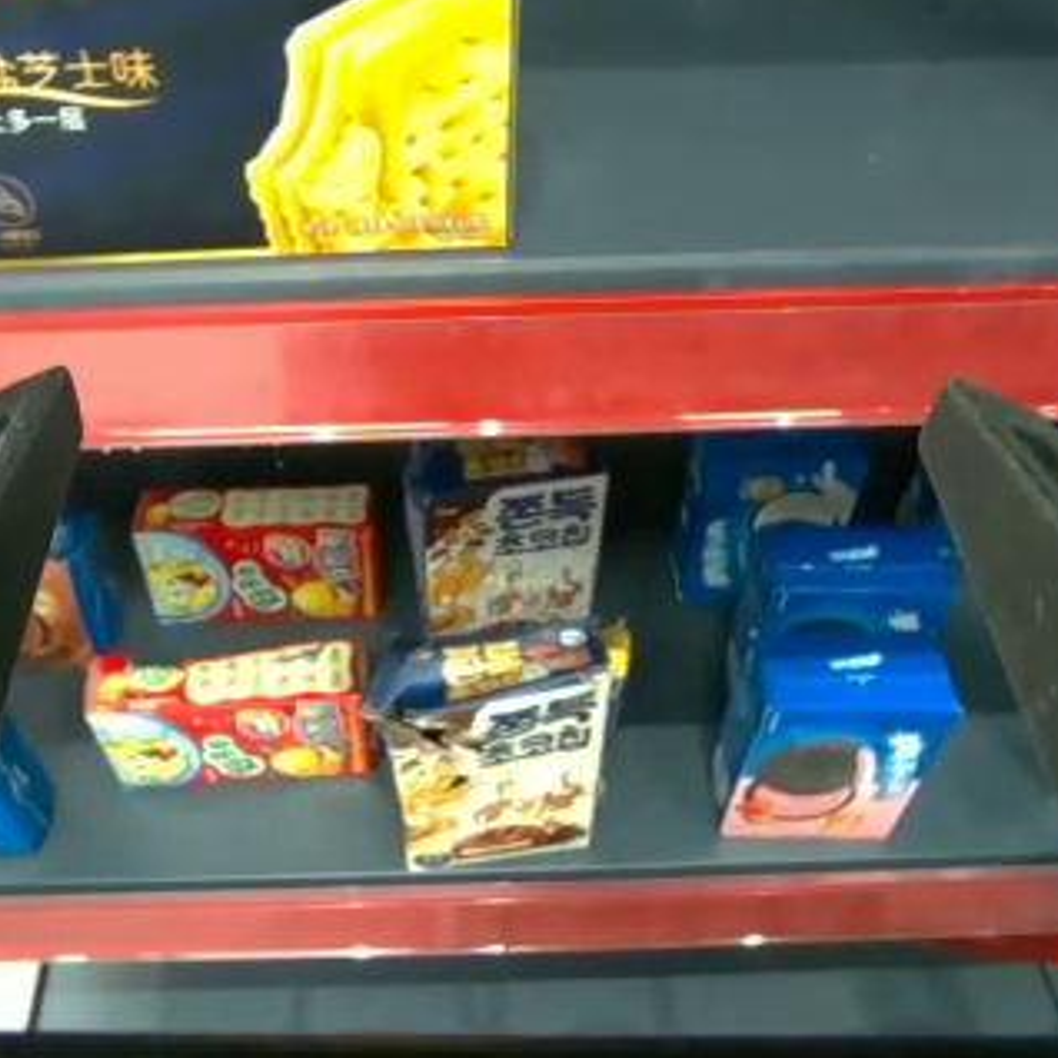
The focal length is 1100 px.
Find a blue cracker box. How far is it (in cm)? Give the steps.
Location: (840, 710)
Endpoints: (720, 738), (943, 738)
Span in the image = 943 − 720 = 223 px
Physical span ≈ 11.2 cm
Distance = focal length × physical span / span in the image = 1100 × 11.2 / 223 = 55.2 cm
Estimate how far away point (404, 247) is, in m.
0.341
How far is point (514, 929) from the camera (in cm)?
63.7
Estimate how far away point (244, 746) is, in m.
0.620
